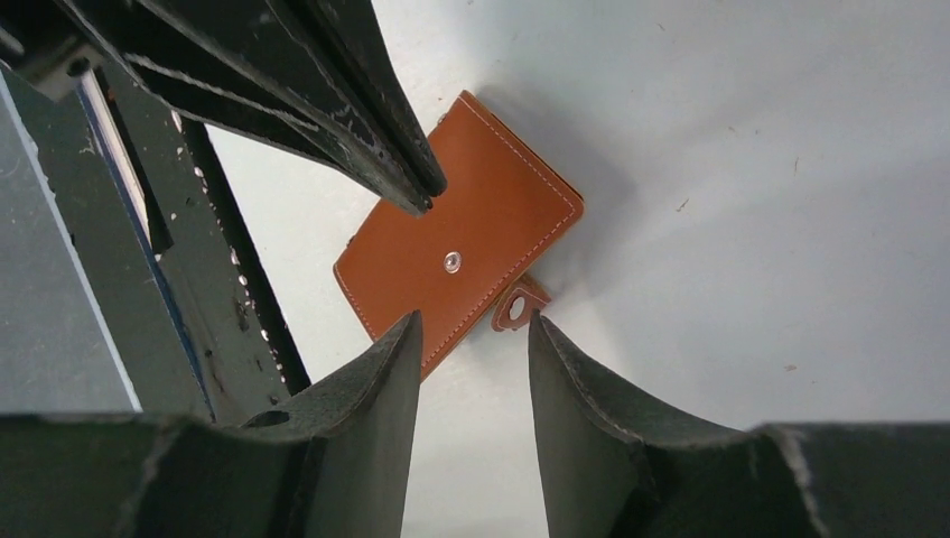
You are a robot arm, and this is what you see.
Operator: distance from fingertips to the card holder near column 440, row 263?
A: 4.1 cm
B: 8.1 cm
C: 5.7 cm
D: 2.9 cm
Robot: C: 5.7 cm
